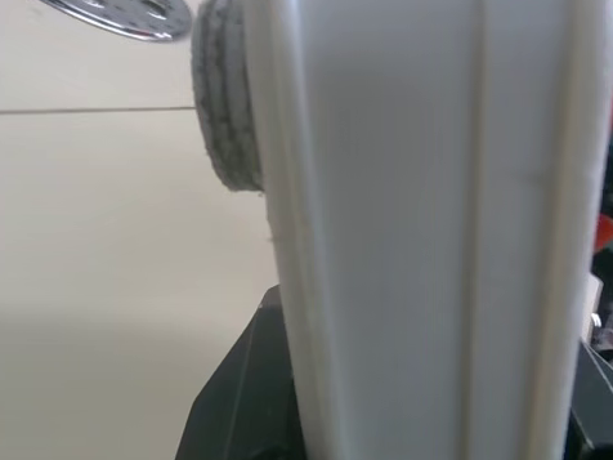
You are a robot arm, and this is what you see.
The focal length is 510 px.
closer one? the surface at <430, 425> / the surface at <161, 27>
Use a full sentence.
From the camera's viewpoint, the closer of the surface at <430, 425> and the surface at <161, 27> is the surface at <430, 425>.
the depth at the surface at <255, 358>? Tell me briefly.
The scene depth at the surface at <255, 358> is 0.068 m.
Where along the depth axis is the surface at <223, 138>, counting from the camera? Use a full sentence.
The z-distance from the camera to the surface at <223, 138> is 0.061 m.
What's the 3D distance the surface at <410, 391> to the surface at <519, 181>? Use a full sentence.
Measured point to point, the surface at <410, 391> and the surface at <519, 181> are 0.026 m apart.
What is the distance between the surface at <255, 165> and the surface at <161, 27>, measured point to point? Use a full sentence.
From the surface at <255, 165> to the surface at <161, 27> it is 0.459 m.
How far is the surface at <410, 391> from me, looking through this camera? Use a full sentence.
Looking through the camera, the surface at <410, 391> is about 0.055 m away.
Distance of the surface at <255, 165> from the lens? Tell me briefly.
The surface at <255, 165> is at a depth of 0.062 m.
